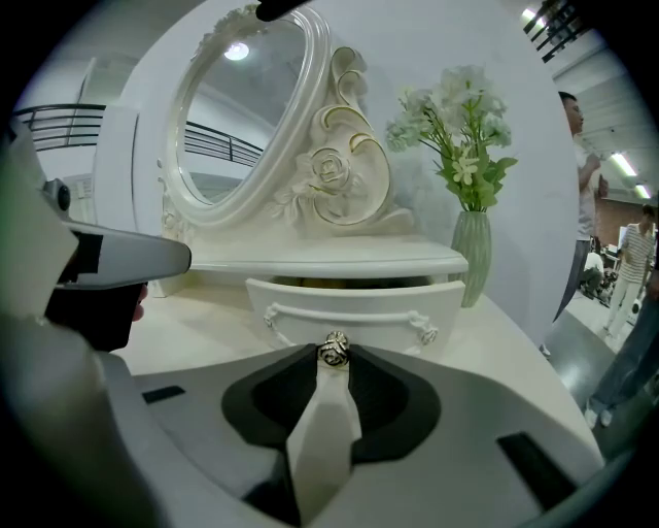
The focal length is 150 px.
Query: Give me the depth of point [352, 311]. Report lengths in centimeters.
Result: 10.6 centimeters
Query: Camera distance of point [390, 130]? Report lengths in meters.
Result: 0.114 meters
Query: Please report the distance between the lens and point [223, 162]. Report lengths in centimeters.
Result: 305.1 centimeters
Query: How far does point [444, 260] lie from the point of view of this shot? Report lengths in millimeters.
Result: 92 millimeters
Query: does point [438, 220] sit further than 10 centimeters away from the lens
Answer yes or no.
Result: yes
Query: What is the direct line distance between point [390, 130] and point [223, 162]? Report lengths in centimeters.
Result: 476.6 centimeters
